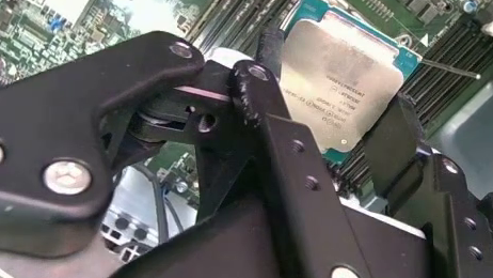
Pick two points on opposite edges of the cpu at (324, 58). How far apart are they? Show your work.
Actual size ≈ 4.7 cm
Opposite edges: (285, 19), (381, 115)
Apparent size = √((381 - 285)² + (115 - 19)²) = 136 px
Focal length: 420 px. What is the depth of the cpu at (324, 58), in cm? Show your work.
Distance from the camera = focal length · actual size / apparent size = 420 · 4.7 / 136 = 14.5 cm
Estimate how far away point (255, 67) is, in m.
0.11
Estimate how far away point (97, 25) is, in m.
0.26
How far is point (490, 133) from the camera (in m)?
0.26
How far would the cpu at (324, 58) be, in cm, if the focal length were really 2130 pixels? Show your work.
Distance from the camera = focal length · actual size / apparent size = 2130 · 4.7 / 136 = 73.6 cm
